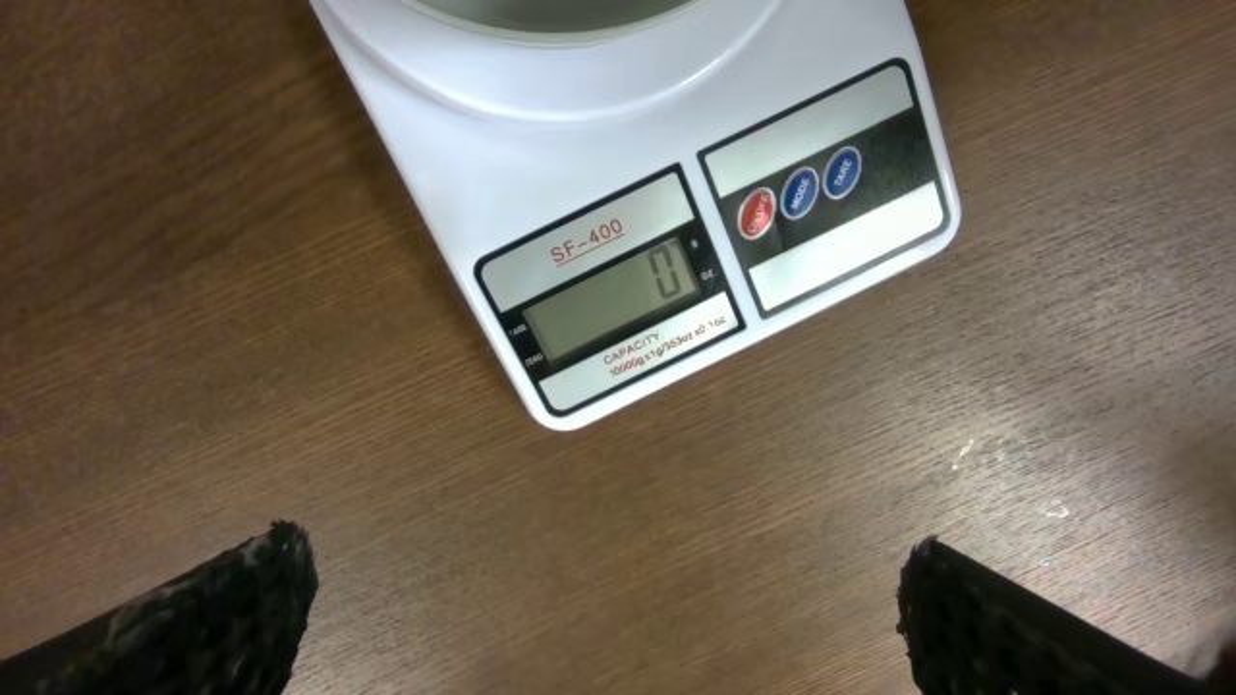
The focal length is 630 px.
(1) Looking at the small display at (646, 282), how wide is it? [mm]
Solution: 18
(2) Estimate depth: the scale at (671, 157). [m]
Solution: 0.181
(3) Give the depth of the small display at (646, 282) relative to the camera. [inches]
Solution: 7.5
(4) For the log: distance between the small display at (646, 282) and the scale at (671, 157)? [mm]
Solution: 37
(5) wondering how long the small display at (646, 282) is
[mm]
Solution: 51
